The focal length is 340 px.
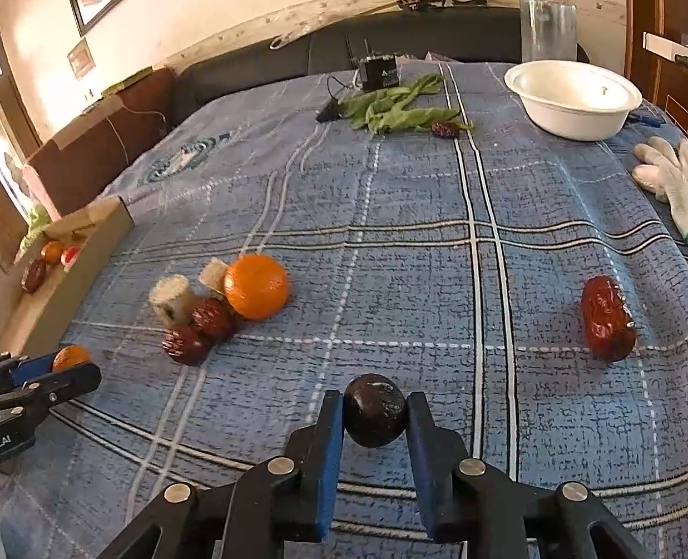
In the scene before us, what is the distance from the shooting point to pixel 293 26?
127.0cm

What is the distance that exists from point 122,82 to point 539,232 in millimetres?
1969

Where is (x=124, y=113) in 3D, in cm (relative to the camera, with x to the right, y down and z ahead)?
(-111.3, -85.9, 131.9)

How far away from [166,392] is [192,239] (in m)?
0.15

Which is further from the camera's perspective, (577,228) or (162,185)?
(162,185)

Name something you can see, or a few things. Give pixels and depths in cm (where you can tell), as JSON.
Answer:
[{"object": "lone red date", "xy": [605, 325], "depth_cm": 11.6}, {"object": "white bowl", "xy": [571, 101]}, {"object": "dark round fruit", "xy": [375, 410], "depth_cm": 10.7}, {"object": "glass jar", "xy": [547, 29]}]

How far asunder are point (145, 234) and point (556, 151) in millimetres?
402

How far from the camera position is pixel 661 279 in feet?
0.44

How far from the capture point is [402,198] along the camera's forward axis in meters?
0.24

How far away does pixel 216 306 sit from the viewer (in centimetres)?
18.3

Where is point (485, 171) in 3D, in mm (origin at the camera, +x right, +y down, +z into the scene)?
(109, -87, 243)

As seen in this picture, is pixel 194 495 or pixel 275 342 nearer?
pixel 194 495

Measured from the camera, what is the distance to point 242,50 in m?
1.28

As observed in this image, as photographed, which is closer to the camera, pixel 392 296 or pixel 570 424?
pixel 570 424

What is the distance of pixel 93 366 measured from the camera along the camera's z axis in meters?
0.16

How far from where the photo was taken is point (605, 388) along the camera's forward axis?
113 mm

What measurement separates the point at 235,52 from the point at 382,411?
5.685 ft

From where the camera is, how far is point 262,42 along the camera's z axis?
124.4 centimetres
